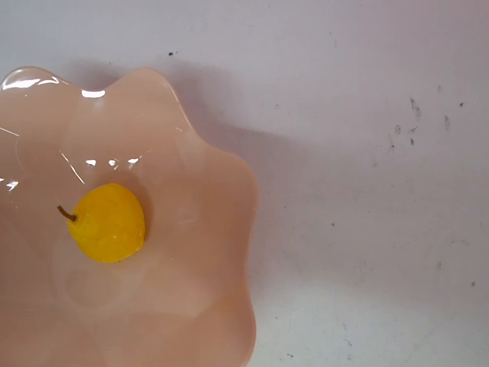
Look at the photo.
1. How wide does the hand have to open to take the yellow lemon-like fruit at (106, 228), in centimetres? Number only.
5.0
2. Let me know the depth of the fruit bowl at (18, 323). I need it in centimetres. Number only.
24.2
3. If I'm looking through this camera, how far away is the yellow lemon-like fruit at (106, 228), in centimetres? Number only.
22.2
